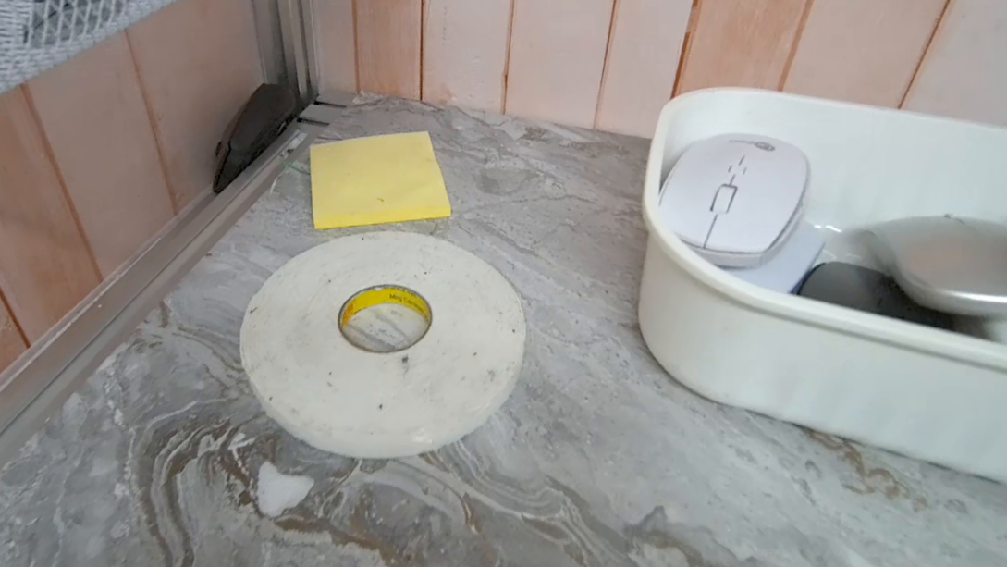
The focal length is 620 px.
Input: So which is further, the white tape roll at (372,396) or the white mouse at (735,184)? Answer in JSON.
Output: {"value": "white mouse"}
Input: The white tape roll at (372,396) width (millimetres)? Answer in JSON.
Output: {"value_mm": 119}
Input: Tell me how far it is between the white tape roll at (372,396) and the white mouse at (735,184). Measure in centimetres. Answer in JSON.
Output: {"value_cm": 18.4}
